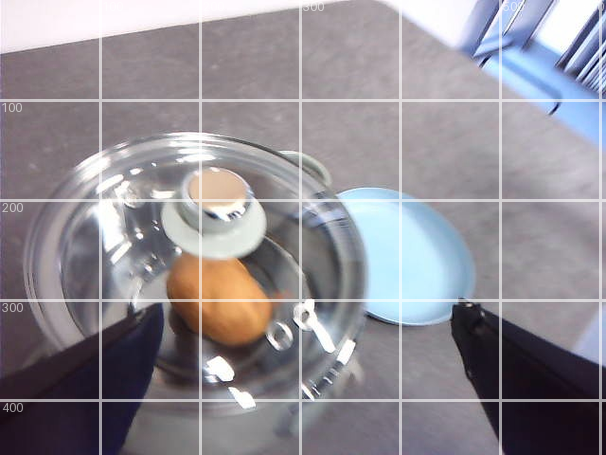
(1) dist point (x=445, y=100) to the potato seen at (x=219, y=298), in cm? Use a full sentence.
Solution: distance from point (x=445, y=100) to the potato seen at (x=219, y=298) is roughly 65.9 centimeters
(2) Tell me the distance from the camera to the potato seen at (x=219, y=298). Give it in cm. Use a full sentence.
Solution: The distance from the camera to the potato seen at (x=219, y=298) is 34.0 centimeters.
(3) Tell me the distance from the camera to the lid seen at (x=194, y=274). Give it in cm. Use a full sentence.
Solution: The distance between the lens and the lid seen at (x=194, y=274) is 34.5 centimeters.
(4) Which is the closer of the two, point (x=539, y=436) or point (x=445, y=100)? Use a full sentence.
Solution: In the depth comparison of point (x=539, y=436) and point (x=445, y=100), the closer one is point (x=539, y=436).
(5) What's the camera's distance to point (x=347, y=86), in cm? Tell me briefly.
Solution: Point (x=347, y=86) lies at roughly 77.8 centimeters from the camera.
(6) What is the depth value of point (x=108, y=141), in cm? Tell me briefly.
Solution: Point (x=108, y=141) appears at a camera distance of 55.3 centimeters.
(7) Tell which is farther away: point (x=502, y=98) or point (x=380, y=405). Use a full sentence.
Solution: From the camera's viewpoint, the farther of point (x=502, y=98) and point (x=380, y=405) is point (x=502, y=98).
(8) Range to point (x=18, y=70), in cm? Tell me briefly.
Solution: The distance between the lens and point (x=18, y=70) is 60.0 centimeters.
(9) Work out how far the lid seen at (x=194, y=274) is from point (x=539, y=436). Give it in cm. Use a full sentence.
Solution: Going straight from the lid seen at (x=194, y=274) to point (x=539, y=436) covers 29.8 centimeters.
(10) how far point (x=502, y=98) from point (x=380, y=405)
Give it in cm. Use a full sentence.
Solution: The actual distance between point (x=502, y=98) and point (x=380, y=405) is close to 71.8 centimeters.
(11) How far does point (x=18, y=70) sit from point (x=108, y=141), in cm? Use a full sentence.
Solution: In the real scene, point (x=108, y=141) and point (x=18, y=70) are separated by 19.0 centimeters, point to point.
